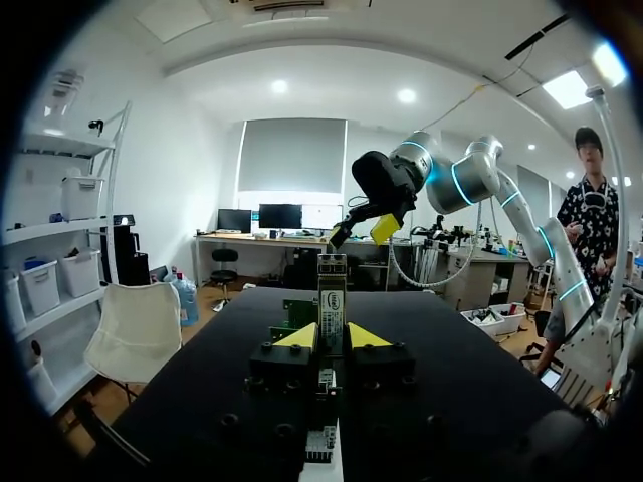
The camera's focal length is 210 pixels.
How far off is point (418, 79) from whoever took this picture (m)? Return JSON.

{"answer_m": 1.63}

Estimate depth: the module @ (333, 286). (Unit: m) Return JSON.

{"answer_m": 0.12}

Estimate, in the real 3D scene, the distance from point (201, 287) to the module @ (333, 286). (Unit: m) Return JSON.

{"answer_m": 3.05}

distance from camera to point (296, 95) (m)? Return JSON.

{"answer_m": 2.23}

